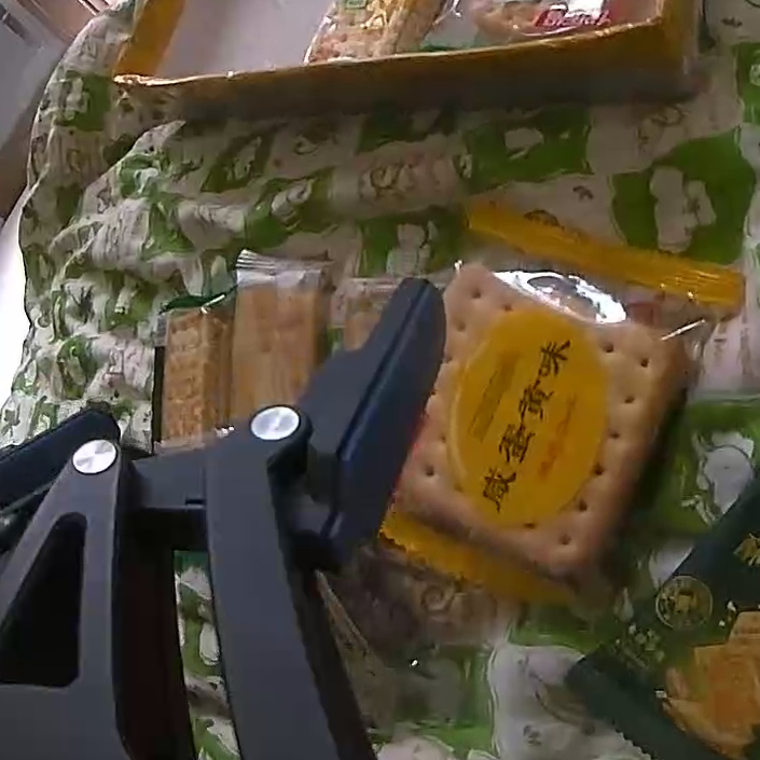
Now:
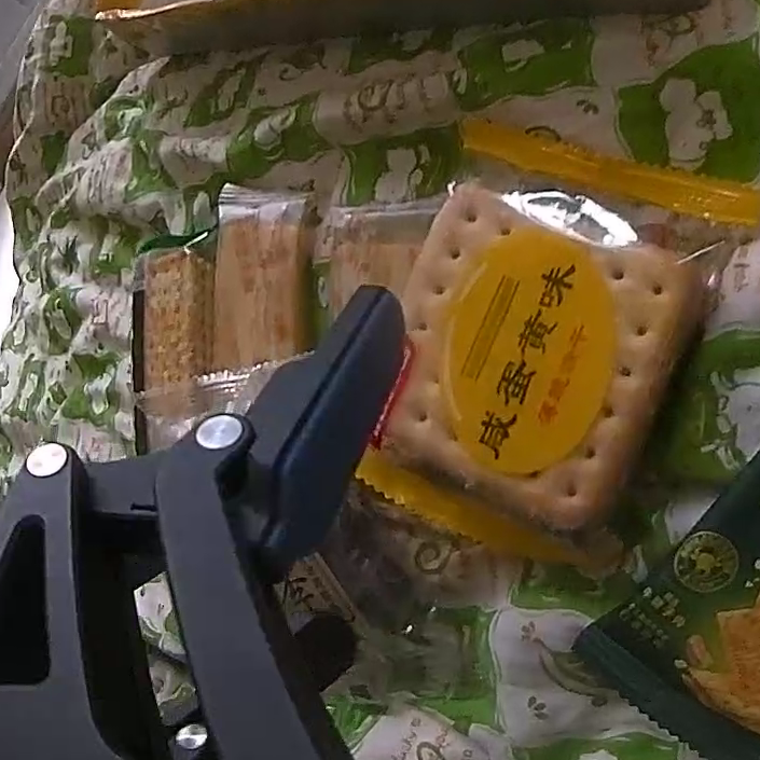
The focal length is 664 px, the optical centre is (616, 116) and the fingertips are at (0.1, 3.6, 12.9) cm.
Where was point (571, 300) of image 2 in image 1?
[566, 370]
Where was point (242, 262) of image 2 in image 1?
[259, 325]
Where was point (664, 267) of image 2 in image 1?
[651, 342]
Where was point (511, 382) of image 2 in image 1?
[512, 442]
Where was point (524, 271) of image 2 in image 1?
[524, 344]
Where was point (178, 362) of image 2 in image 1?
[192, 414]
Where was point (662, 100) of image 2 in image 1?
[652, 188]
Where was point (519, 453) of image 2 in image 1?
[518, 505]
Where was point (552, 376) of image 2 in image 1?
[549, 438]
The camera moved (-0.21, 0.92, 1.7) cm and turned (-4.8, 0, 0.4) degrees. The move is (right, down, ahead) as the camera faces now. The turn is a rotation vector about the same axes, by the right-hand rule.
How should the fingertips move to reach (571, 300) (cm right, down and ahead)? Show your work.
Same point in image 1: (566, 370)
Lens distortion: small
With the camera's turn undone = (566, 370) rotated by (4.8, 0, -0.4) degrees = (569, 308)
Disparity in y = 308 - 300 = 8 px, too small to triangulate
Depth by eye ≈ 14.5 cm
Right of the camera = (x - centre x) × depth / focal length = (571 - 616) × 14.5 / 664 = -1.0 cm
Down from the camera = (y - centre y) × depth / focal length = (300 - 116) × 14.5 / 664 = 4.0 cm
From the fingertips = (right, down, depth) - fingertips = (-1.0, 4.0, 14.5) - (0.1, 3.6, 12.9) = (-1.1, 0.4, 1.6) cm
Between the fingers? maybe
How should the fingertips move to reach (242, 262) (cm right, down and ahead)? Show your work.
Same point in image 1: (259, 325)
Lens distortion: too large to triangulate
Depth by eye ≈ 18.7 cm
Right of the camera ≈ -12.2 cm
Down from the camera ≈ 4.7 cm
From the fingertips = (right, down, depth) - fingertips = (-12.2, 4.7, 18.7) - (0.1, 3.6, 12.9) = (-12.3, 1.1, 5.8) cm
Between the fingers? no
